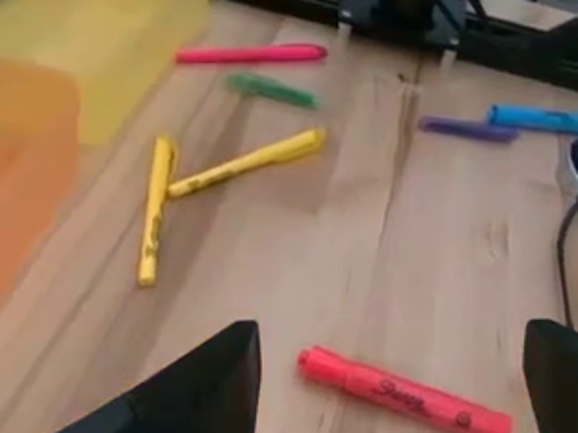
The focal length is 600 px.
what depth is the spot at x=118, y=235 at
Give it in centimetres. Number only.
39.6
From where the camera stands, is the spot at x=73, y=140 or the spot at x=409, y=318 closer?
spot at x=409, y=318
Tell me the distance from the camera to the spot at x=140, y=242. Give it in centimetres. Number only.
39.4
Could you work out the distance between the spot at x=149, y=407 and the spot at x=118, y=235? Give it in centimetres. Number only.
33.8
What depth does the camera see the spot at x=149, y=407 at? Give it in centimetres. Number only.
7.1
Give me the range from the camera to the spot at x=8, y=121. Give it in centimetres. Number only.
43.8
what is distance of the spot at x=203, y=337 to the camera
Give it in centimetres. Number only.
34.9
